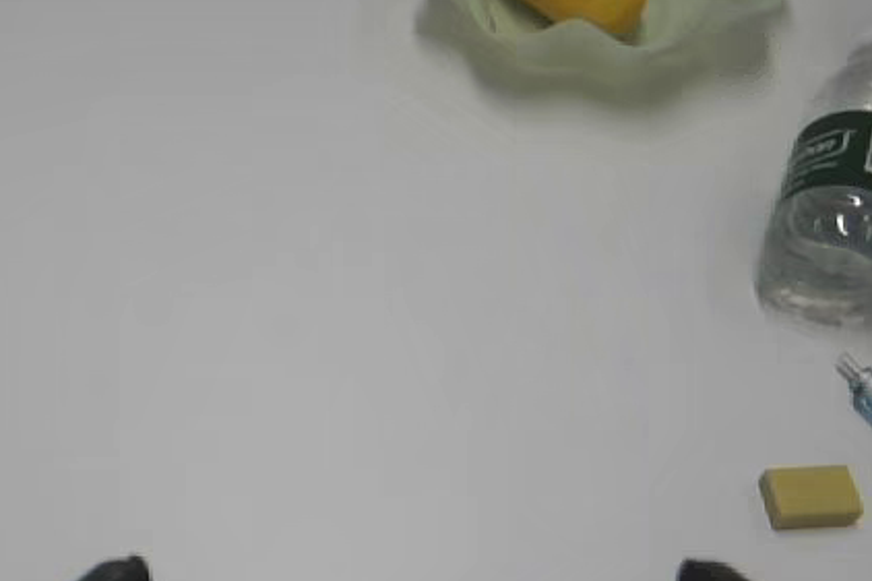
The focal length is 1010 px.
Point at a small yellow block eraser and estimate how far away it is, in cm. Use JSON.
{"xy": [804, 495], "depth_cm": 38.7}
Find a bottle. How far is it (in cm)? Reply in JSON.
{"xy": [842, 236], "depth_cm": 41.5}
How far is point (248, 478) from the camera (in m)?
0.404
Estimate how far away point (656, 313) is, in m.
0.454
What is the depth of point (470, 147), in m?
0.519
